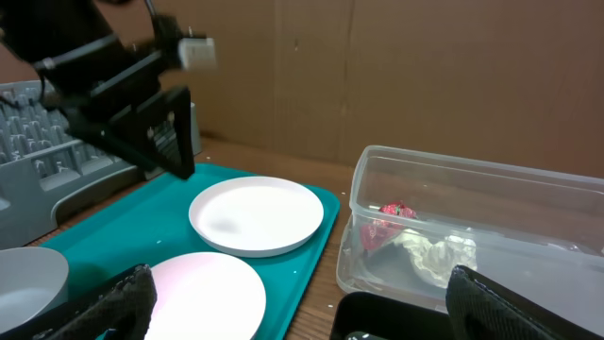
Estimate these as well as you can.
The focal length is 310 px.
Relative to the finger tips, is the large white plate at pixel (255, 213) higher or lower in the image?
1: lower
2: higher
2

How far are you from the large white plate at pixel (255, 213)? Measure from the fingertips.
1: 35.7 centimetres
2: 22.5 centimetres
1

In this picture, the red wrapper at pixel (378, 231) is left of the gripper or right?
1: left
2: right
2

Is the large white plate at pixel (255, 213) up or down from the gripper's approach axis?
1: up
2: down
2

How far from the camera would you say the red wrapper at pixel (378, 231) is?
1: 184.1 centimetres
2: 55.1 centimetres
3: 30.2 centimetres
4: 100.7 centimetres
3

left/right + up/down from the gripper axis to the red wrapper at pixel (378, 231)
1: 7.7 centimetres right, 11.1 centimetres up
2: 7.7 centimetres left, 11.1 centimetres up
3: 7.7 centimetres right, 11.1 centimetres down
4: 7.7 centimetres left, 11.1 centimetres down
3

